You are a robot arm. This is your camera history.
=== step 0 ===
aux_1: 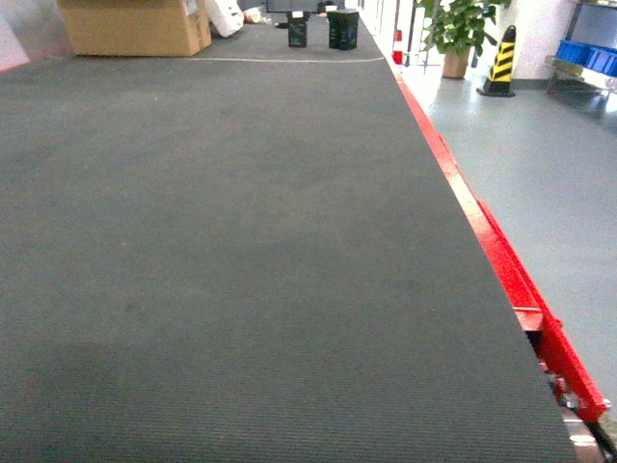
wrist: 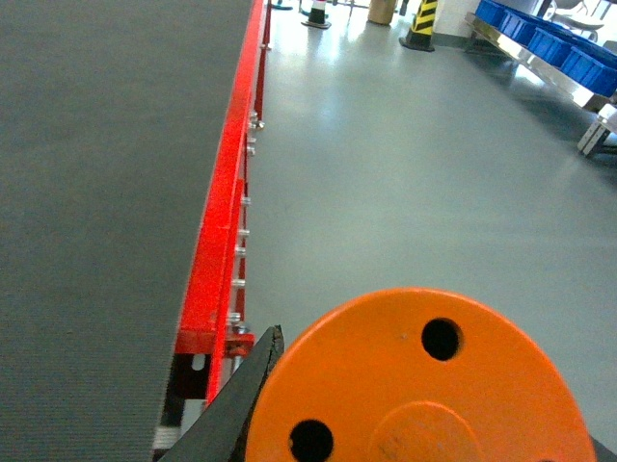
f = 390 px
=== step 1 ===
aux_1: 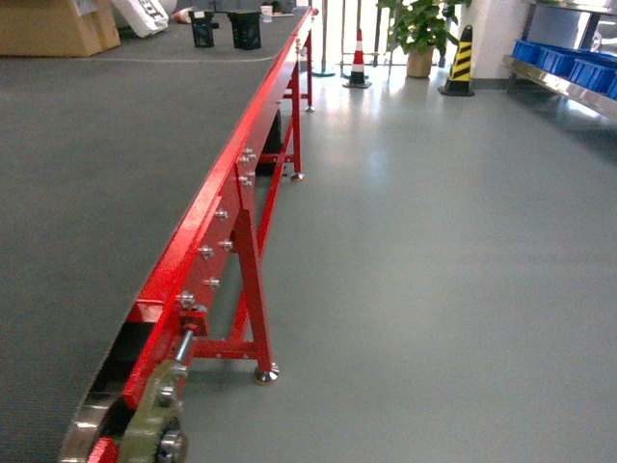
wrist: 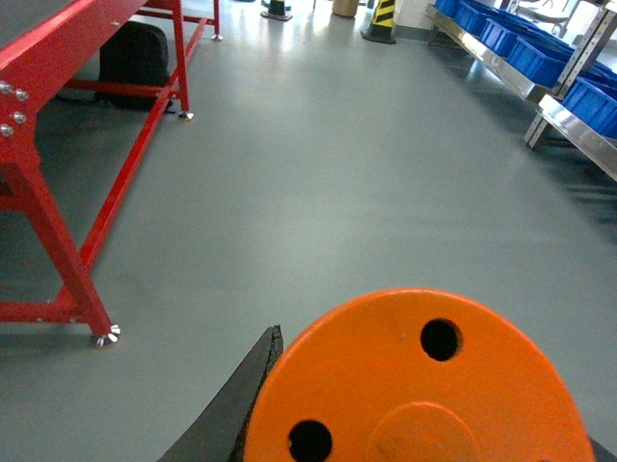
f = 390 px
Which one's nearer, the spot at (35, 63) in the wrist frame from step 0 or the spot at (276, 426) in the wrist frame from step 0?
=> spot at (276, 426) in the wrist frame from step 0
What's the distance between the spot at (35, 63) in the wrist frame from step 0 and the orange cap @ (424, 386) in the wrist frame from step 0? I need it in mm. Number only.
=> 793
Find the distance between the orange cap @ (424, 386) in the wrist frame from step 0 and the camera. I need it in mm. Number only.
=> 68
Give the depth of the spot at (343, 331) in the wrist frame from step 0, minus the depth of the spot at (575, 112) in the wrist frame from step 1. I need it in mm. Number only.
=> -1957
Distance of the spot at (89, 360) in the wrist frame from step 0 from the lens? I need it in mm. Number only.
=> 282
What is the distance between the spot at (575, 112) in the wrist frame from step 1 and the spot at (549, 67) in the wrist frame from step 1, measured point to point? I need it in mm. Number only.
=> 474
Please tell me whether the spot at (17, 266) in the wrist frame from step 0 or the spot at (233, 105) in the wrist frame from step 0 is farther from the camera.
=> spot at (233, 105) in the wrist frame from step 0
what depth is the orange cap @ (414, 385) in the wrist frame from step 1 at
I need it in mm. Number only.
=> 71
